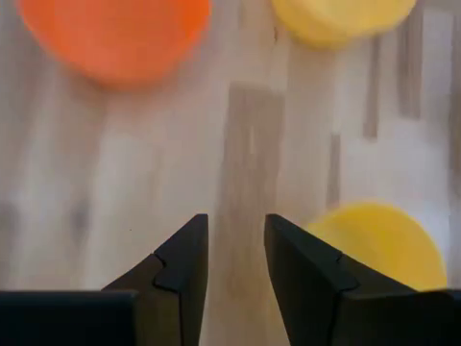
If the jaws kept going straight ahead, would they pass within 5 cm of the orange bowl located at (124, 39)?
No

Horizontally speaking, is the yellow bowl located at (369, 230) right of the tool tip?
Yes

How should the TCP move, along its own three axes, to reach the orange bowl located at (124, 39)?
Left: 7.5 cm, up: 7.2 cm, forward: 15.4 cm

